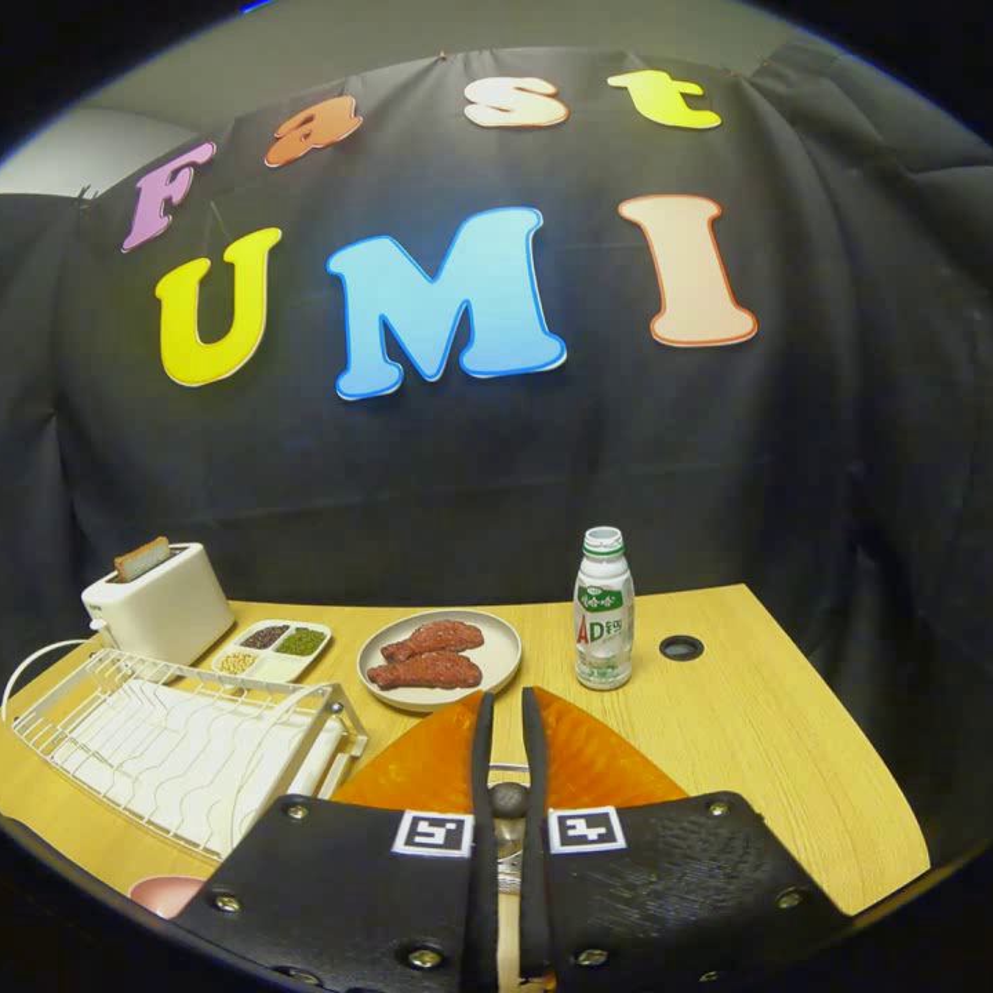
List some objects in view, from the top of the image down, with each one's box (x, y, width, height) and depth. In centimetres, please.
blue letter M: [327, 207, 240, 193], 55.8 cm
yellow letter U: [154, 228, 127, 158], 61.8 cm
white plastic bottle: [574, 527, 60, 163], 40.6 cm
white toaster: [81, 543, 153, 123], 50.1 cm
white round plate: [357, 610, 164, 103], 52.3 cm
white compartment tray: [204, 618, 128, 65], 51.4 cm
brown roasted meat: [379, 621, 105, 41], 56.4 cm
brown roasted meat: [367, 651, 116, 39], 49.6 cm

